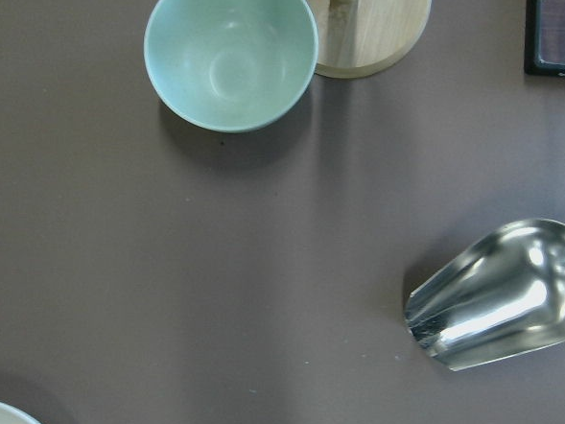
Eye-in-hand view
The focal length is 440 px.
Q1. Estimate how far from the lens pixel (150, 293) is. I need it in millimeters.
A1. roughly 384 millimeters

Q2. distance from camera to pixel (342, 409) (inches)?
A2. roughly 14.5 inches

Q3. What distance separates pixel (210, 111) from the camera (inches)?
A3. roughly 14.8 inches

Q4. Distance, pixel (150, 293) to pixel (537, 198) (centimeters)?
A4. roughly 34.2 centimeters

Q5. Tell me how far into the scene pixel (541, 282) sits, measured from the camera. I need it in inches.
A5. roughly 13.5 inches

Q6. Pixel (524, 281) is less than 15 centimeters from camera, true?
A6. no

